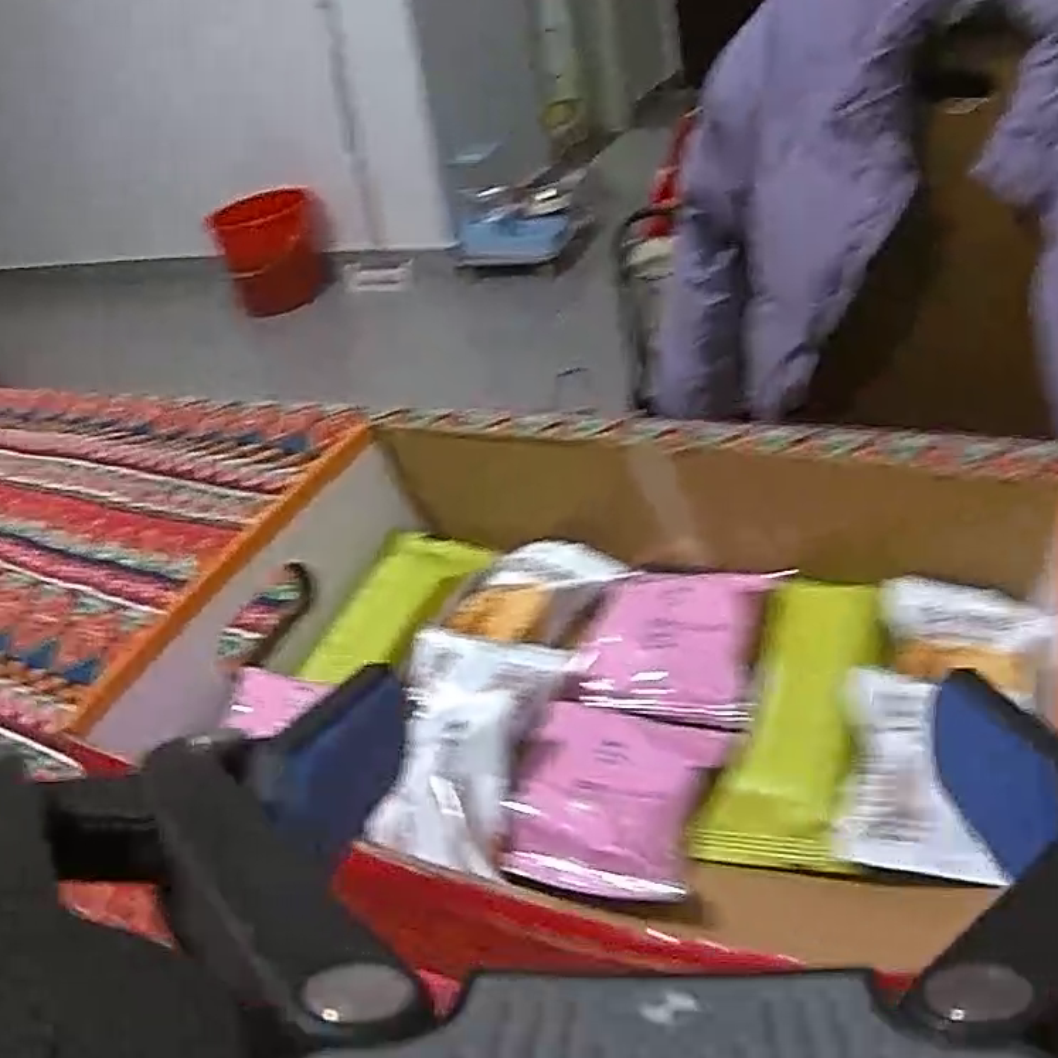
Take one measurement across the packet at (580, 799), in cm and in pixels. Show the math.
Physical span ≈ 5.7 cm
Opposite edges: (520, 787), (686, 822)
Span in pixels = √((686 - 520)² + (822 - 787)²) = 170 px
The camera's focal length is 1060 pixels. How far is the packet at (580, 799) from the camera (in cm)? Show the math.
Depth = focal length · physical span / span in pixels = 1060 · 5.7 / 170 = 35.5 cm
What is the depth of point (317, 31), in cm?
261.9
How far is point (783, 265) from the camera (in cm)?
115.6
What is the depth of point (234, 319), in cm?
284.3
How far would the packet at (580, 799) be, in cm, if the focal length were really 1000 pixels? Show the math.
Depth = focal length · physical span / span in pixels = 1000 · 5.7 / 170 = 33.5 cm
